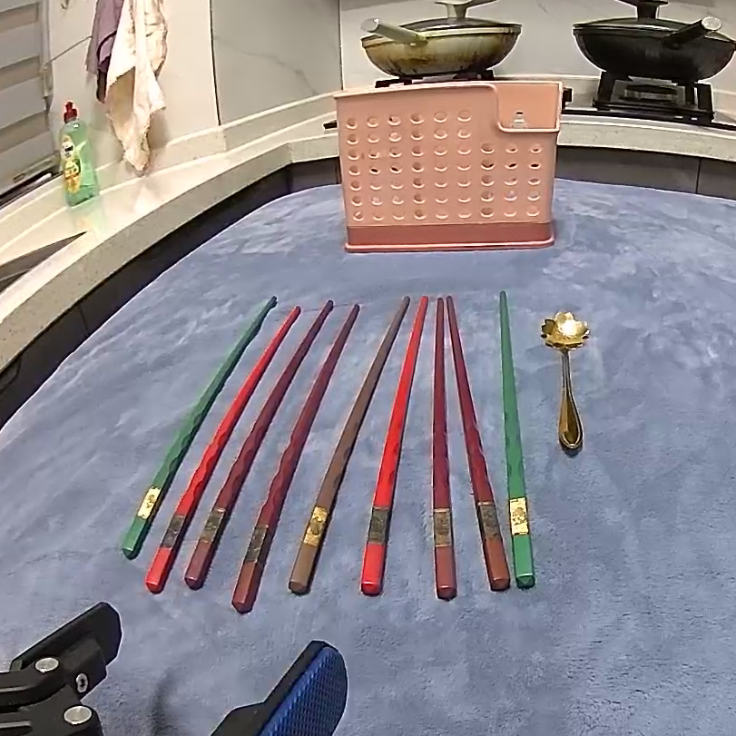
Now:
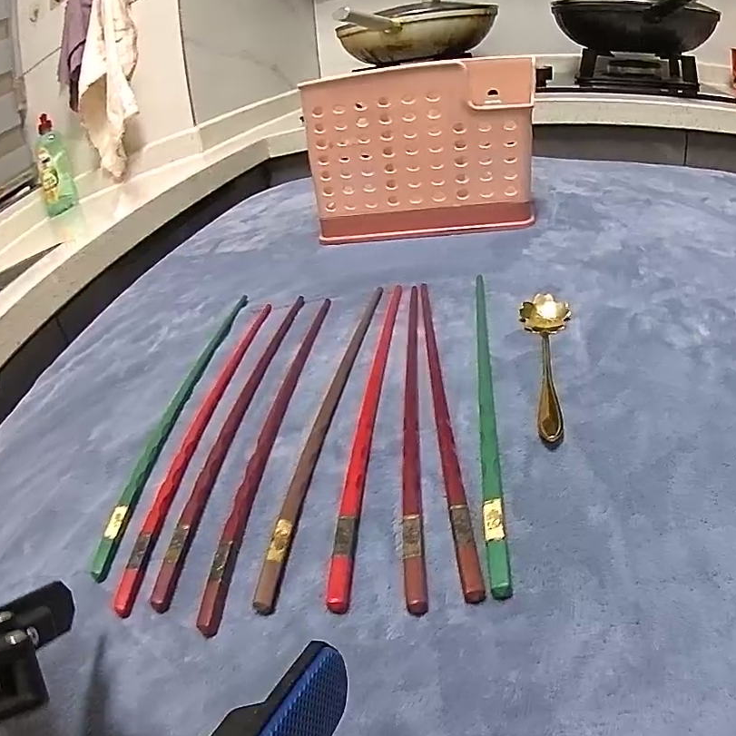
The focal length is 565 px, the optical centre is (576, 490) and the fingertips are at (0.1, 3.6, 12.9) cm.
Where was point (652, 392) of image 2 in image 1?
[665, 408]
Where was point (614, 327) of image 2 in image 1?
[629, 345]
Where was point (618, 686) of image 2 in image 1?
[630, 668]
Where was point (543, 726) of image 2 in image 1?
[561, 702]
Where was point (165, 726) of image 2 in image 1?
[196, 695]
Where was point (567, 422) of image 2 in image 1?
[585, 432]
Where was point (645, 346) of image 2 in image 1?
[658, 364]
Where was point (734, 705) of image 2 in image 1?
[734, 689]
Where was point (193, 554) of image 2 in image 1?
[227, 537]
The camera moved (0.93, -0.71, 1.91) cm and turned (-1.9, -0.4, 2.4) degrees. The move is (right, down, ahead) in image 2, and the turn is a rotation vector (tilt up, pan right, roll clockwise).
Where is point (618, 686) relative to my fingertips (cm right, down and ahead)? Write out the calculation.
In image 1: (630, 668)
Lens distortion: small
Without the rotation = (630, 668) rotated by (1.9, 0.4, -2.4) degrees = (640, 645)
Shift in y = 645 - 686 = -41 px
Pixels from centre = 645 - 490 = 155 px
Depth = (focal length * move down - pixels from centre * move ahead) / shift = (565 * (-0.71) - 155 * 1.91) / (-41) = (-401.15 - 296.05) / (-41) = -697.2 / (-41) = 17.0 cm
Right of the camera: about 1.3 cm
Down from the camera: about 6.2 cm
From the fingertips = (right, down, depth) - fingertips = (1.3, 6.2, 17.0) - (0.1, 3.6, 12.9) = (1.2, 2.6, 4.1) cm
If I closed now, would that point be between the fingertips? no
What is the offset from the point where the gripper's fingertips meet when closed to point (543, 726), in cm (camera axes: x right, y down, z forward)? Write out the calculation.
In image 1: (561, 702)
Lens distortion: too large to triangulate
Estimated depth: about 15.7 cm
Right of the camera: about -1.0 cm
Down from the camera: about 7.0 cm
From the fingertips = (right, down, depth) - fingertips = (-1.0, 7.0, 15.7) - (0.1, 3.6, 12.9) = (-1.1, 3.4, 2.8) cm
If I closed now, would that point be between the fingertips? no
